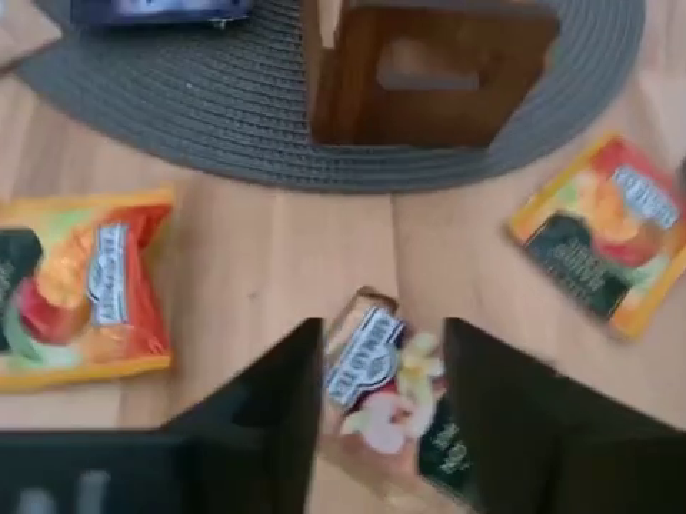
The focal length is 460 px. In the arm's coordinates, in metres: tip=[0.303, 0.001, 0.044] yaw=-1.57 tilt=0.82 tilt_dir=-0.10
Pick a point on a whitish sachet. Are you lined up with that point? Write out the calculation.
Whitish sachet: pixel (383, 386)
Going straight down, the gripper lands at: (358, 385)
Offset right in the picture: about 0.009 m
Offset up in the picture: about 0.000 m
Picture right, in the arm's axes = (cos(yaw), sin(yaw)) = (cos(-1.57), sin(-1.57)) = (0.001, -1.000)
Picture up, in the arm's axes = (-sin(yaw), cos(yaw)) = (1.000, 0.001)
Move = offset right * picture right + offset up * picture up = 0.009 * (0.001, -1.000) + 0.000 * (1.000, 0.001) = (0.000, -0.009) m
Target = tip + move = (0.303, 0.001) + (0.000, -0.009) = (0.303, -0.008) m
Distance to move = sqrt(0.000^2 + (-0.009)^2) = 0.009 m
Lined up (within 0.02 m)? 0.009 < 0.02, so yes
